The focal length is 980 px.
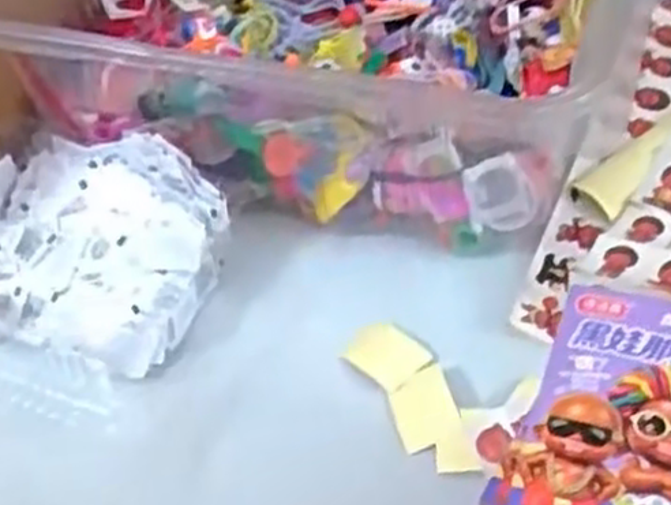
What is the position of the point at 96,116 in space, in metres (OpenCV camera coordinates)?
(-0.138, -0.078, 0.571)

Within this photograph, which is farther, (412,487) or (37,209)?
(37,209)

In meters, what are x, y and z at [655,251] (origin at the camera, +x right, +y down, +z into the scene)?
(0.164, 0.000, 0.506)

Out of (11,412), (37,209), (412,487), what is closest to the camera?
(412,487)

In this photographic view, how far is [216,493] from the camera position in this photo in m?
0.47

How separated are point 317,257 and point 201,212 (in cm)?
7.2

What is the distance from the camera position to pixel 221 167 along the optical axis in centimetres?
54.4

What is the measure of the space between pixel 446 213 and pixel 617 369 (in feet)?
0.65

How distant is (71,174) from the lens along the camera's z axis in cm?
54.6

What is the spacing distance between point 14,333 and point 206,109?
159mm

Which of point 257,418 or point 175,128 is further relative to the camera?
point 175,128

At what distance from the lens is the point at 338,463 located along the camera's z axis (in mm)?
469

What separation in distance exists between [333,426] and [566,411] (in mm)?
182

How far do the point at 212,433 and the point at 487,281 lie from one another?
0.16m

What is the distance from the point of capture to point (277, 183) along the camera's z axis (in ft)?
1.82

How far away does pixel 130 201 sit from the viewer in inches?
21.14

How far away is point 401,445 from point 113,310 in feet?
0.56

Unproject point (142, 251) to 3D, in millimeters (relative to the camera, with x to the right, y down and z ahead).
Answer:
(-104, 0, 528)

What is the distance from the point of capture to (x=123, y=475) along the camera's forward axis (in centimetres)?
47.5

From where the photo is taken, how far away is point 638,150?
56.7cm

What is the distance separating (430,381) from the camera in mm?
484

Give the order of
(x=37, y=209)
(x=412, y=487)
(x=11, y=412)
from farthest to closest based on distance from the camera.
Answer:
1. (x=37, y=209)
2. (x=11, y=412)
3. (x=412, y=487)

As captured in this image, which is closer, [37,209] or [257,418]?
[257,418]
